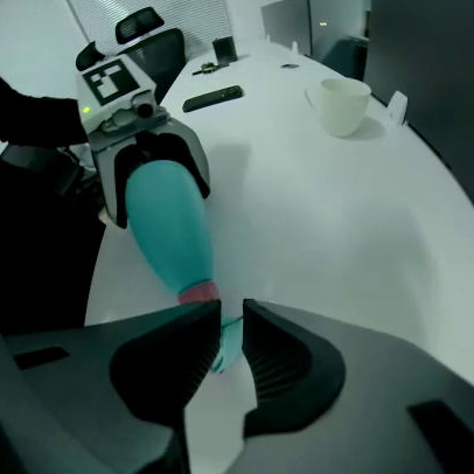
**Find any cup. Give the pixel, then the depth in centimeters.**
<340, 105>, 21 cm

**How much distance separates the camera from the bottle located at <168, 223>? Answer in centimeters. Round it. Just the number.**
16

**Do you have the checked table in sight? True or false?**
false

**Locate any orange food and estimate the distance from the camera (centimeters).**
no orange food in this image

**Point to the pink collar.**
<200, 292>

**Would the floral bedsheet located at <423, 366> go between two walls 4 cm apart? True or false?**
no floral bedsheet in view

